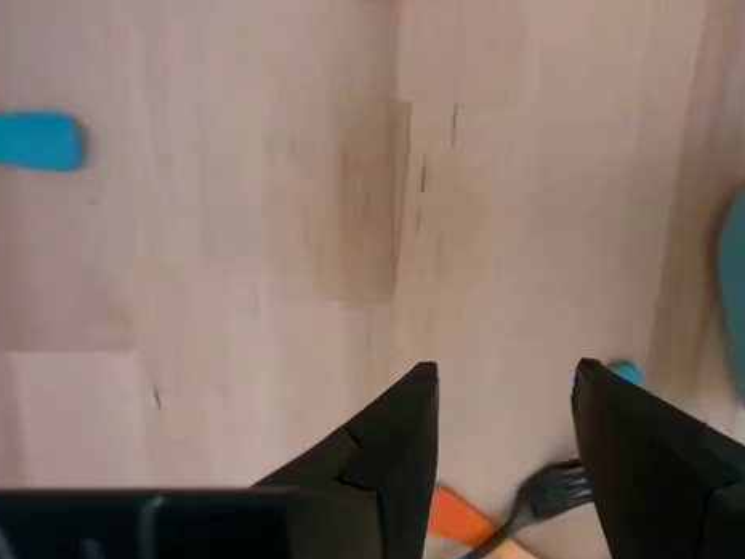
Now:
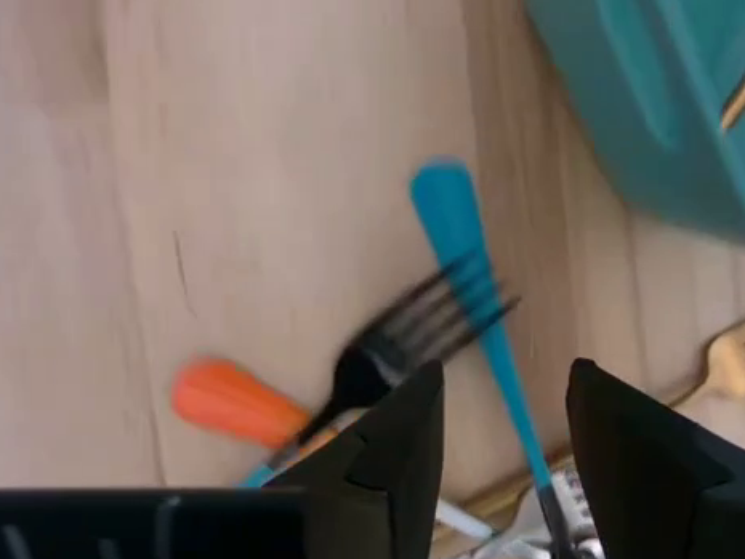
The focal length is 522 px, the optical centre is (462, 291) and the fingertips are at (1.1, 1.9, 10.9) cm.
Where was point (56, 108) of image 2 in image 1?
[354, 305]
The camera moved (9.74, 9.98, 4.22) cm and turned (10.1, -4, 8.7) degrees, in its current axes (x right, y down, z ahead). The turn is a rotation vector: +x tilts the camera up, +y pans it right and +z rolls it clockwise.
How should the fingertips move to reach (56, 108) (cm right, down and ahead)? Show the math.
Match in image 1: (354, 305)
Lens distortion: small
Corrected for the turn = (354, 305) rotated by (-10.1, 4, -8.7) degrees = (400, 411)
Parallax in x = 400 - 56 = 344 px
Pixels from centre = 400 - 462 = -62 px
Depth = (focal length · move right - pixels from centre · move ahead) / parallax = (522 · 9.74 - (-62) · 4.22) / 344 = (5084.28 - (-261.64)) / 344 = 5345.92 / 344 = 15.5 cm
Right of the camera ≈ -12.2 cm
Down from the camera ≈ -5.5 cm
Offset = (right, down, depth) - fingertips = (-12.2, -5.5, 15.5) - (1.1, 1.9, 10.9) = (-13.3, -7.4, 4.6) cm
Between the fingers? no
